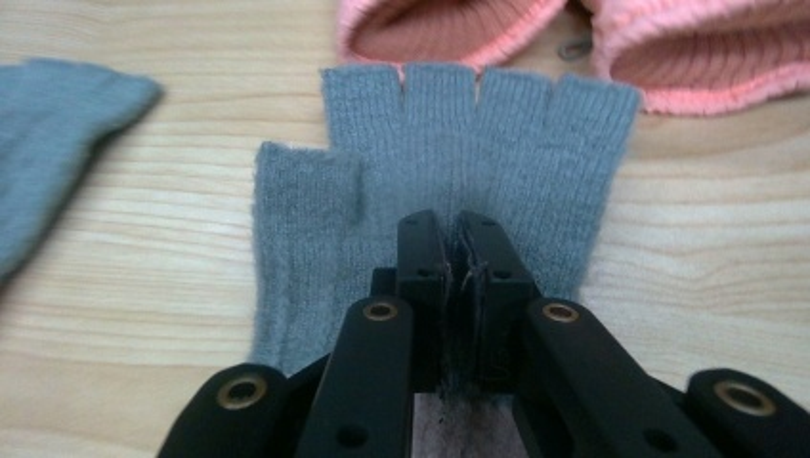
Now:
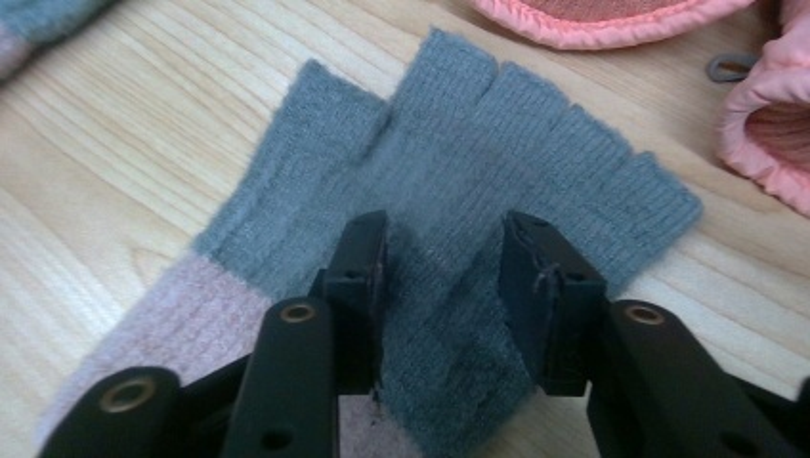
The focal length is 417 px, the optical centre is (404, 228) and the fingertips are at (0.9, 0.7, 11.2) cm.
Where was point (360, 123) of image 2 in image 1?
[340, 183]
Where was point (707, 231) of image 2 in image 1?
[633, 146]
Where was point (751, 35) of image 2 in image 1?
[571, 25]
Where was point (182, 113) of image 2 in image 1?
[177, 270]
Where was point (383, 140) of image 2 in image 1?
[363, 189]
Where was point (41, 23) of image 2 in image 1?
[3, 257]
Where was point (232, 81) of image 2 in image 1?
[209, 223]
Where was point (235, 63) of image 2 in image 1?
[206, 208]
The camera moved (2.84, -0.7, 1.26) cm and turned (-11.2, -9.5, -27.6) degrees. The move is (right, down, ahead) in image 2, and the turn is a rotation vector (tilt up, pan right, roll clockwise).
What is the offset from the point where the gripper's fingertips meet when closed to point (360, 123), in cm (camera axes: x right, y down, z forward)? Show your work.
Same point in image 1: (340, 183)
Lens distortion: small
Corrected for the turn = (340, 183) rotated by (11.2, 9.5, 27.6) degrees = (455, 92)
Disparity in x = 455 - 360 = 95 px
Pixels from centre = 455 - 404 = 51 px
Depth = (focal length * move right - pixels from centre * move ahead) / disparity = (417 * 2.84 - 51 * 1.26) / 95 = (1184.28 - 64.26) / 95 = 1120.02 / 95 = 11.8 cm
Right of the camera = (x - centre x) * depth / focal length = (360 - 404) * 11.8 / 417 = -1.2 cm
Down from the camera = (y - centre y) * depth / focal length = (123 - 228) * 11.8 / 417 = -3.0 cm
Offset = (right, down, depth) - fingertips = (-1.2, -3.0, 11.8) - (0.9, 0.7, 11.2) = (-2.1, -3.7, 0.6) cm
Would closing now pinch that exact spot? no
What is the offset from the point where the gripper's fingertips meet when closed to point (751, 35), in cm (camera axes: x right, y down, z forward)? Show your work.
Same point in image 1: (571, 25)
Lens distortion: small
Corrected for the turn = (571, 25) rotated by (11.2, 9.5, 27.6) degrees = (798, 33)
Disparity in x = 798 - 751 = 47 px
Pixels from centre = 798 - 404 = 394 px
Depth = (focal length * move right - pixels from centre * move ahead) / disparity = (417 * 2.84 - 394 * 1.26) / 47 = (1184.28 - 496.44) / 47 = 687.84 / 47 = 14.6 cm
Right of the camera ~ 12.3 cm
Down from the camera ~ -6.8 cm
Offset = (right, down, depth) - fingertips = (12.3, -6.8, 14.6) - (0.9, 0.7, 11.2) = (11.4, -7.5, 3.4) cm
Would closing now pinch that exact spot? no
